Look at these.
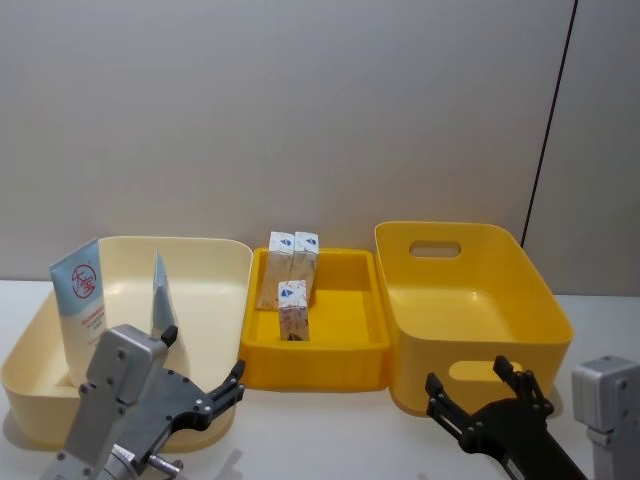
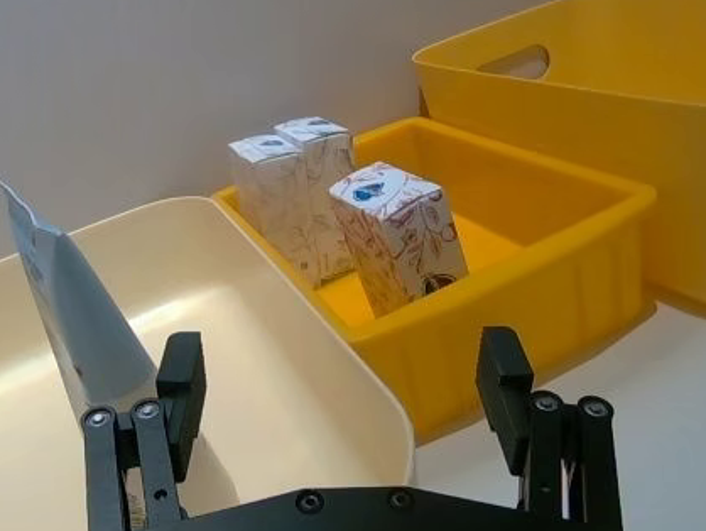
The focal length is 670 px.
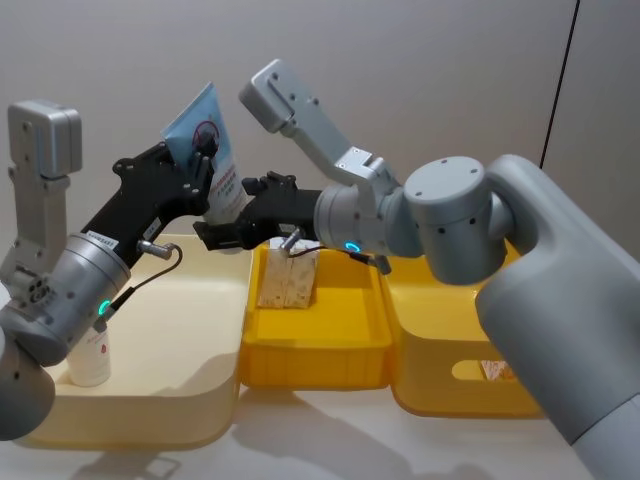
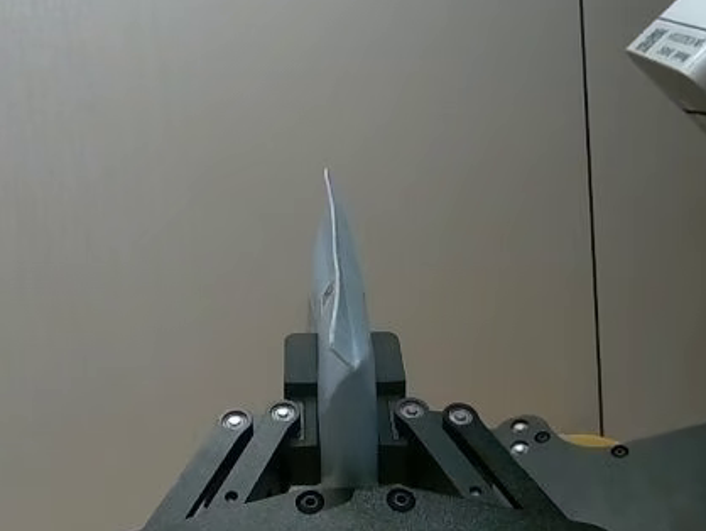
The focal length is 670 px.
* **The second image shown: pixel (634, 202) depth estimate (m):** 0.32
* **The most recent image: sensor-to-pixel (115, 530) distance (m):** 0.42
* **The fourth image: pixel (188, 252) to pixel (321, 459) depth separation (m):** 0.28
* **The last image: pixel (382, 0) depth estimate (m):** 0.50
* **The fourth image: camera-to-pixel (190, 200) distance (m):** 0.43
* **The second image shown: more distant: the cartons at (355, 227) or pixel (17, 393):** pixel (17, 393)
